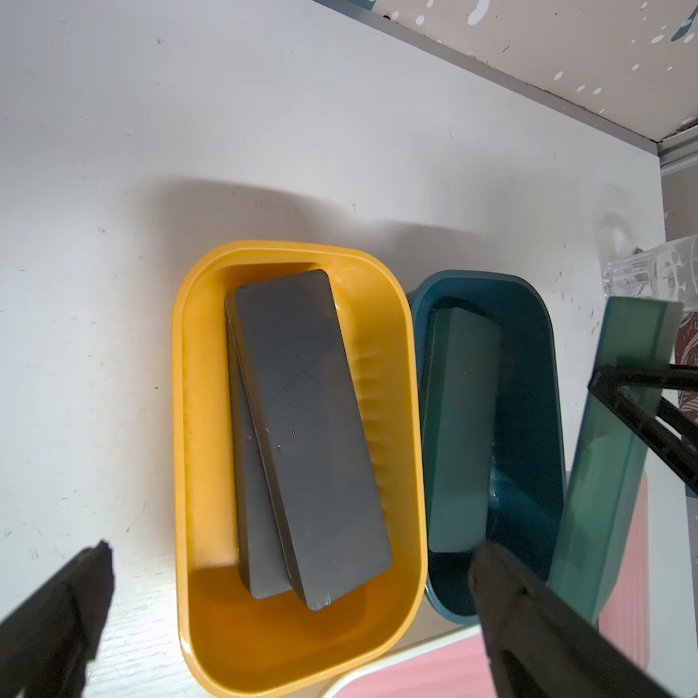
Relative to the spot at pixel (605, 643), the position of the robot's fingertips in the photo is higher.
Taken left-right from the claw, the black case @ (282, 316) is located 0.006 metres to the left.
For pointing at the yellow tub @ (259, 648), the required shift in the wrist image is down.
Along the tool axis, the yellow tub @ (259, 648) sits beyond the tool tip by 0.072 metres.
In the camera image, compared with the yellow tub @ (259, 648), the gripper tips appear higher.
